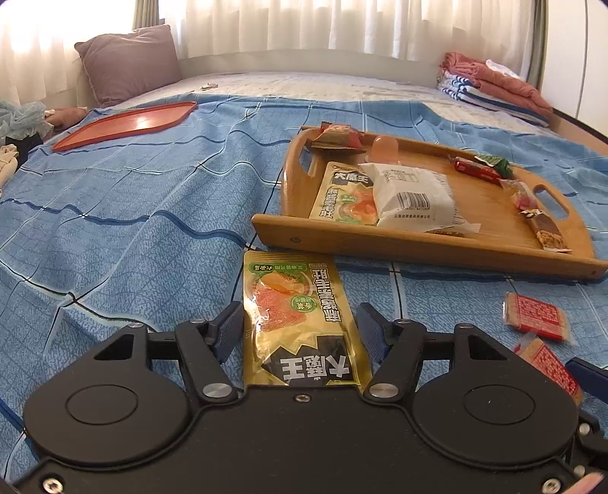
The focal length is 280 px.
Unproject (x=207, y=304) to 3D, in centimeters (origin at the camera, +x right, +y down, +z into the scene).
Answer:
(-5.8, 4.0, 16.5)

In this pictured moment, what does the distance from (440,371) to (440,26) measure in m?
1.744

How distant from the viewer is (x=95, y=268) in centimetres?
17.2

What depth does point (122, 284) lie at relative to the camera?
0.509ft

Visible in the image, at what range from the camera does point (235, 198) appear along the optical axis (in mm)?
242

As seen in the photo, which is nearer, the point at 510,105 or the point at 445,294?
the point at 445,294

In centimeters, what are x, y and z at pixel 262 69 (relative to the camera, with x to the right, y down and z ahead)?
(-22.8, -95.7, 138.2)

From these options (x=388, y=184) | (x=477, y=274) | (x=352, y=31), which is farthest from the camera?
(x=352, y=31)

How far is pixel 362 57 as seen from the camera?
1.290 meters

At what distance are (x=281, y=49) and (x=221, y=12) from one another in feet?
1.410

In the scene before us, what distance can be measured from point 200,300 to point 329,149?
0.252 metres

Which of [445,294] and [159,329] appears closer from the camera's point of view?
[159,329]

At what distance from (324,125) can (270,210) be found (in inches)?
7.46

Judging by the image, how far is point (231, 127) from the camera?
0.396m

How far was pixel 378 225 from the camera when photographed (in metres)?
0.211

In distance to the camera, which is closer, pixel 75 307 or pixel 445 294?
pixel 75 307

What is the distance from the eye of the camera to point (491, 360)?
0.208ft

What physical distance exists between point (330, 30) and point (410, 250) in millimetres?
1512

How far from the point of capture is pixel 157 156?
358mm

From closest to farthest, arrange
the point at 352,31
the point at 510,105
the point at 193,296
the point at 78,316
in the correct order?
the point at 78,316
the point at 193,296
the point at 510,105
the point at 352,31

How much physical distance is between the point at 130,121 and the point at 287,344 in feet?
2.314

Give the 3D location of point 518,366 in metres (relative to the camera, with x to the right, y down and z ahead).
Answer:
(0.061, 0.036, 0.057)

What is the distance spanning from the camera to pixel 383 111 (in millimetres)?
541
